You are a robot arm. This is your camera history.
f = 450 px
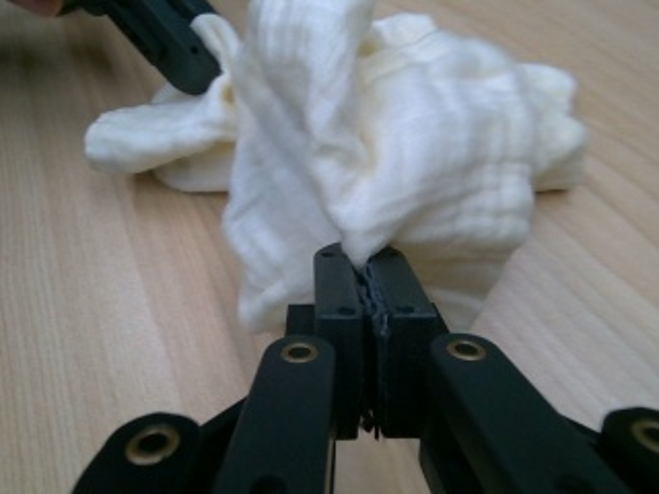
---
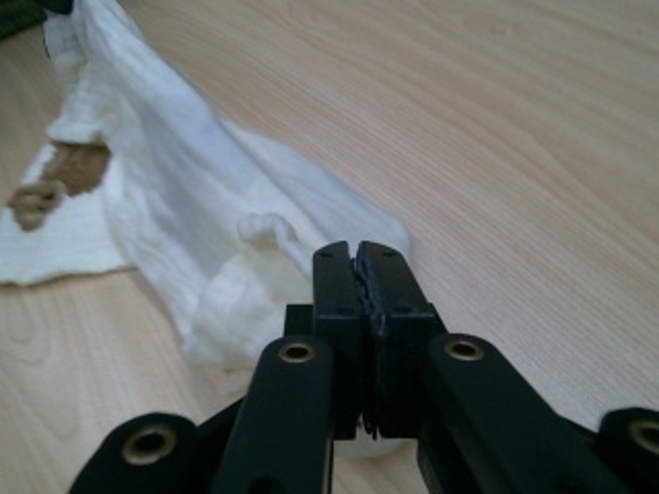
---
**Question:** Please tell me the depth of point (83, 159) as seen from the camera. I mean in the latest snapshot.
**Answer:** 9 inches

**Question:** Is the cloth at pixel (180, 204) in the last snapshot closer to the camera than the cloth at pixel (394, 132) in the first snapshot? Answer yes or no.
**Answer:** No

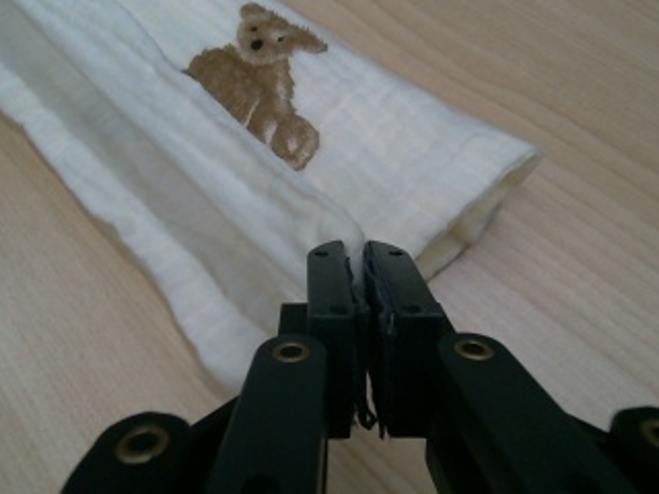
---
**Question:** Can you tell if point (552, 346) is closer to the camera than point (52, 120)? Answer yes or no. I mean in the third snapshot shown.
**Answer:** Yes

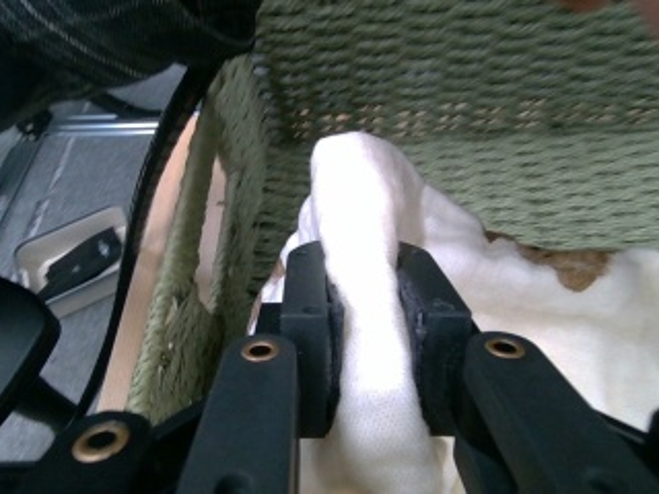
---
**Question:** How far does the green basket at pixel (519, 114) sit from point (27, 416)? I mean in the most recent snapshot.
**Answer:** 19 inches

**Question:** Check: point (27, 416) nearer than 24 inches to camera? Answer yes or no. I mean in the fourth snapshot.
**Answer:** Yes

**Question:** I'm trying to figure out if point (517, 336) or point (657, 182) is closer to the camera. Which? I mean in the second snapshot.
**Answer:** Point (517, 336)

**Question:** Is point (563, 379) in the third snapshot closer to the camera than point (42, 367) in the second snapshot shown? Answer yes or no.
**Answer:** Yes

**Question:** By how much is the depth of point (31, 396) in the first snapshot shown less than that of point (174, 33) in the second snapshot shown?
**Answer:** 7 inches

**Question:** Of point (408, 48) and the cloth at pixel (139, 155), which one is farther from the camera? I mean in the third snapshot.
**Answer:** Point (408, 48)

